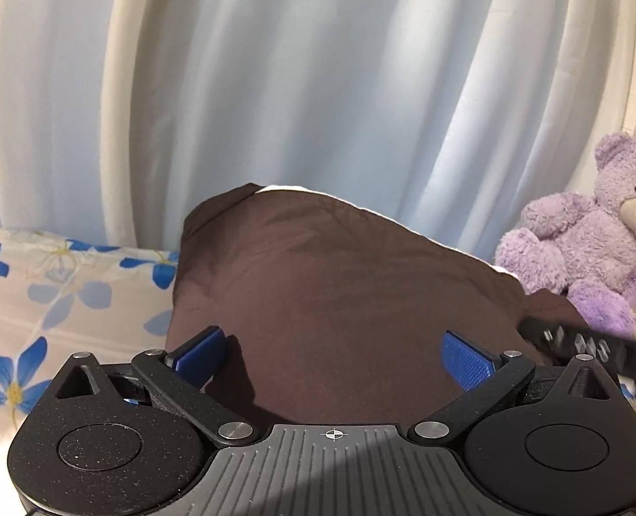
**Question:** The purple teddy bear seen at (x=599, y=236) is how far from the camera? Report lengths in centimetres. Just the number.
**Answer:** 34.6

**Question:** Estimate the distance between the camera and the spot at (x=583, y=286). Report lengths in centimetres. Just the number.
**Answer:** 34.7

**Question:** Which of the spot at (x=277, y=162) and the spot at (x=94, y=259) is the camera farther from?
**Answer:** spot at (x=277, y=162)

**Question:** Give the depth of the spot at (x=171, y=62) relative to the camera. Report lengths in centimetres. Just the number.
**Answer:** 32.2

**Question:** Range to the spot at (x=171, y=126)? Report lengths in centimetres. Just the number.
**Answer:** 36.8

**Question:** From where this photo was taken, how far away is the spot at (x=319, y=476)? Report lengths in centimetres. Just the number.
**Answer:** 4.9

**Question:** What distance is the spot at (x=570, y=393) from the camera at? Report lengths in centimetres. Just the number.
**Answer:** 6.5

**Question:** Estimate, in the real 3D scene, the distance from the purple teddy bear seen at (x=599, y=236) to the spot at (x=171, y=62). Report lengths in centimetres. Just the number.
**Answer:** 60.9

